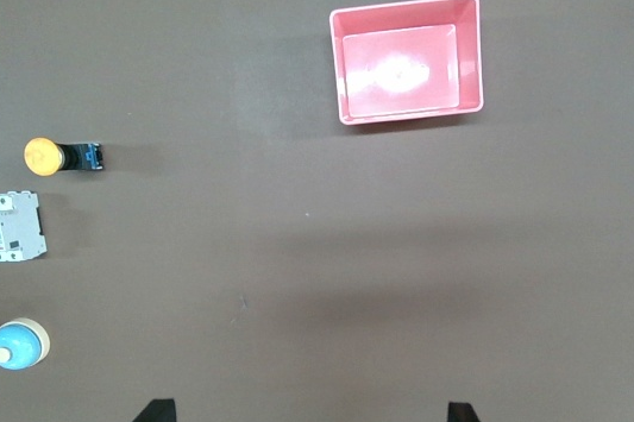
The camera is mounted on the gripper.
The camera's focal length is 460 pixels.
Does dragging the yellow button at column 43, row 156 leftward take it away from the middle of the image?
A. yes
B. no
A
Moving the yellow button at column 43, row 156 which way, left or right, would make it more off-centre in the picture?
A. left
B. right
A
